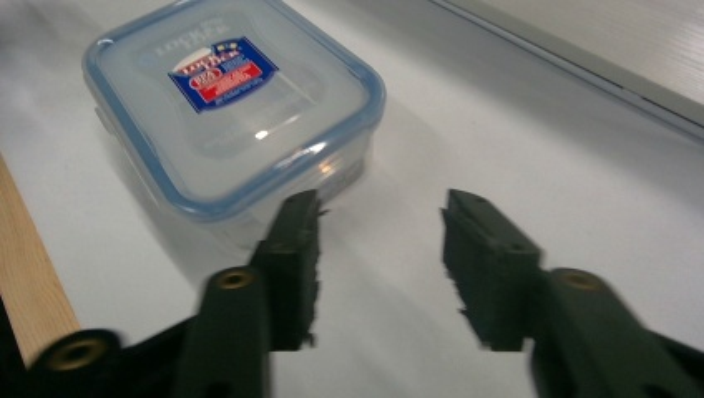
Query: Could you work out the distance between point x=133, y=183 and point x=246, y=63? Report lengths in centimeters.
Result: 9.1 cm
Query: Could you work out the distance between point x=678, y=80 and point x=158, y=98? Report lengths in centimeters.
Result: 24.3 cm
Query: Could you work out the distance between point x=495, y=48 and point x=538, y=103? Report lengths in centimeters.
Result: 4.9 cm
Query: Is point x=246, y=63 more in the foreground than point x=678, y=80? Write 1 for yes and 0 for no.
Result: 1
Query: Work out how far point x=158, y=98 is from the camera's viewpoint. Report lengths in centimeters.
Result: 14.3 cm
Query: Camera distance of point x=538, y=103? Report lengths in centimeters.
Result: 19.6 cm
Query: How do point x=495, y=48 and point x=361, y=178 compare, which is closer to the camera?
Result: Point x=361, y=178
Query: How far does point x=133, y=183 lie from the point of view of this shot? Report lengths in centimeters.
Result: 18.5 cm
